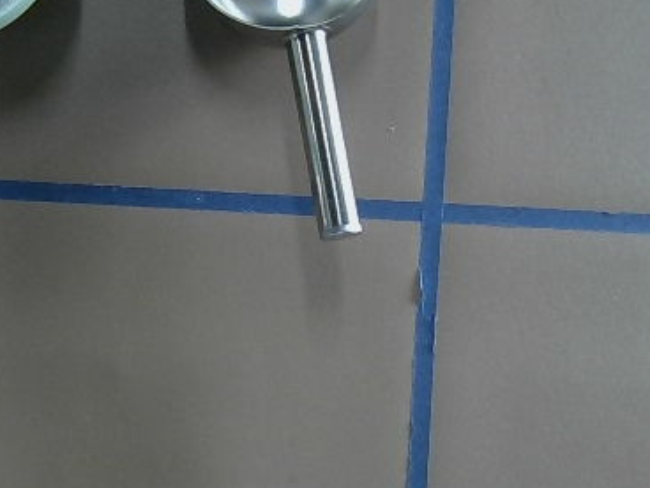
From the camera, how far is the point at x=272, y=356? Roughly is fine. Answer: 411 millimetres.
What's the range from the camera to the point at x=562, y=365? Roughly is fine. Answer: 423 millimetres.
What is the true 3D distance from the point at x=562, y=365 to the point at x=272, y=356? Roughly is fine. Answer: 145 millimetres.
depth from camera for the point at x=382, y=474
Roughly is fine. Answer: 414 millimetres.
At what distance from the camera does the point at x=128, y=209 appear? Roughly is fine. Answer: 406 millimetres.
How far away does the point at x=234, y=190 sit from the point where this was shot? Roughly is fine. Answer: 411 millimetres.
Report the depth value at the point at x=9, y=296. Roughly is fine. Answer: 400 millimetres.
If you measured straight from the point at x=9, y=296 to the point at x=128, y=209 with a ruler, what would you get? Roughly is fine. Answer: 74 millimetres.
